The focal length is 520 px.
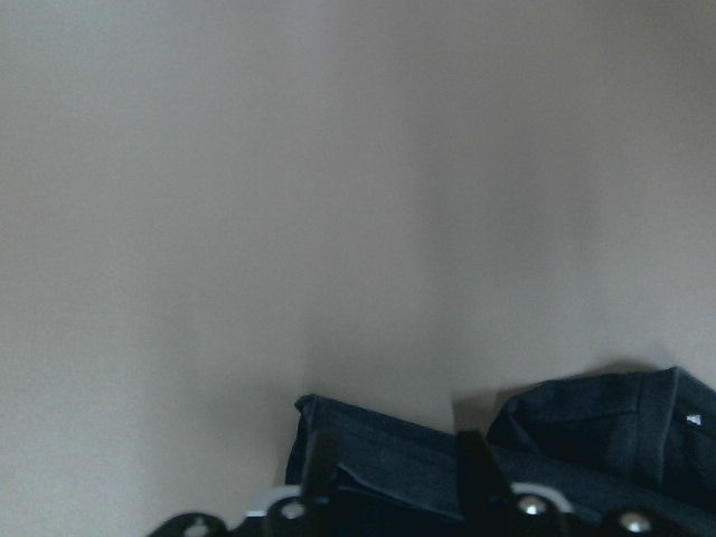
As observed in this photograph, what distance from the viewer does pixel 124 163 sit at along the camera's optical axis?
0.764 feet

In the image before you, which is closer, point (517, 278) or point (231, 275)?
point (231, 275)

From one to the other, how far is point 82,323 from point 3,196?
65 millimetres

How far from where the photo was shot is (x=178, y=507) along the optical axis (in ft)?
0.692

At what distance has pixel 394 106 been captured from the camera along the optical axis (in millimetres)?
260

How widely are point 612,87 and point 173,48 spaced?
0.774ft

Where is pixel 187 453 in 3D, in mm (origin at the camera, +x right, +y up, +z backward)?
(-71, -76, -216)

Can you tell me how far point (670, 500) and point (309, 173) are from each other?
0.224m

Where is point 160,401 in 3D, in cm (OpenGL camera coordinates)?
(-8.3, -5.4, -21.8)

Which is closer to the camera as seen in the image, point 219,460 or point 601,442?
point 219,460

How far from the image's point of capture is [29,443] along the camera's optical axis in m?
0.206

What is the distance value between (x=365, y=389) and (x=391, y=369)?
15mm

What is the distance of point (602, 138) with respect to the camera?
28.7 centimetres

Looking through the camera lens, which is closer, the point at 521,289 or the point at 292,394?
the point at 292,394

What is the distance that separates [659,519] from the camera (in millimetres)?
103

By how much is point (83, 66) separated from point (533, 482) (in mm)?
276

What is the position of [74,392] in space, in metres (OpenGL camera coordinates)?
(-0.116, -0.049, -0.212)

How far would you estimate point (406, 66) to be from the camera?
265 millimetres

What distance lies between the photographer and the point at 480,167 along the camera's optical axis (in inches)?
10.40

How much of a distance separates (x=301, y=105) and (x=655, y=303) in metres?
0.210

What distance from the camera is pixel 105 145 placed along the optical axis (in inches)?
9.17
